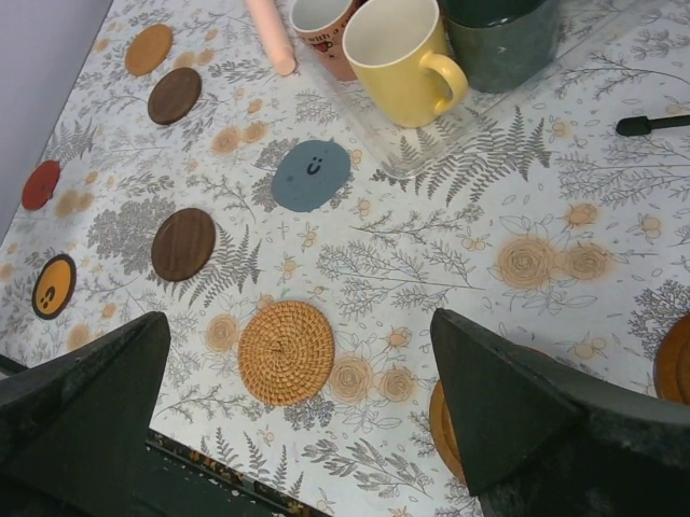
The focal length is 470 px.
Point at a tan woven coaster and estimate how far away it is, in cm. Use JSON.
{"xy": [286, 349], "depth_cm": 43.2}
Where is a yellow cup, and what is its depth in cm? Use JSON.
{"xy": [394, 40], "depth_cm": 39.9}
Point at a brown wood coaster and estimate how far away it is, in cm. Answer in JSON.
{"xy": [150, 47], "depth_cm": 70.7}
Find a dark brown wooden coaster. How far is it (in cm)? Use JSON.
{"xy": [184, 237], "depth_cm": 53.8}
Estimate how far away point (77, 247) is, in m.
0.631
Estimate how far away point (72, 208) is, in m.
0.664
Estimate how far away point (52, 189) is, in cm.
70.6
